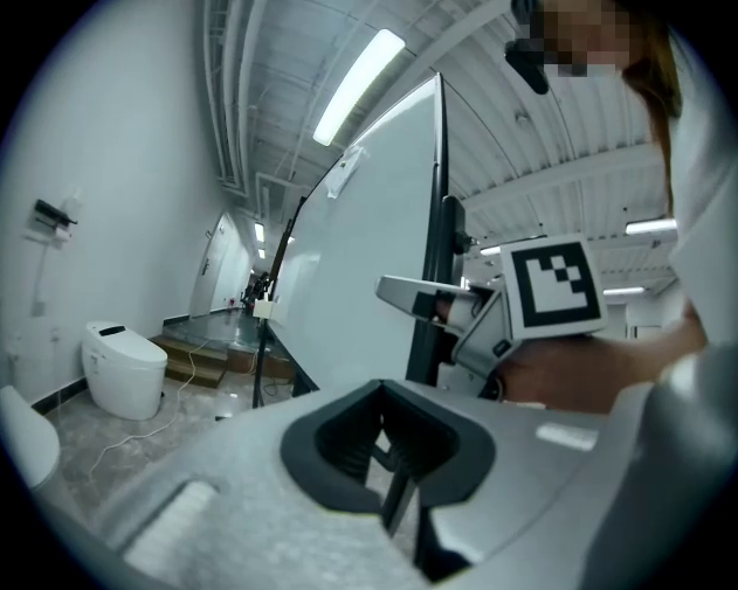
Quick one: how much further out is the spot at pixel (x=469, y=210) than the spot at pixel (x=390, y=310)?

around 5.9 feet

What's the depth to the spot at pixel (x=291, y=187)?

around 6.8 feet

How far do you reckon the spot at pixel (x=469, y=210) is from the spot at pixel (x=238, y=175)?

around 10.4 feet

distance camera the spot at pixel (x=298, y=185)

around 6.8 feet

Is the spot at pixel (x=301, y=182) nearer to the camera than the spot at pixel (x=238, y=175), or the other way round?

the spot at pixel (x=238, y=175)

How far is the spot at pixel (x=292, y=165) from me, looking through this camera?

around 6.3 feet

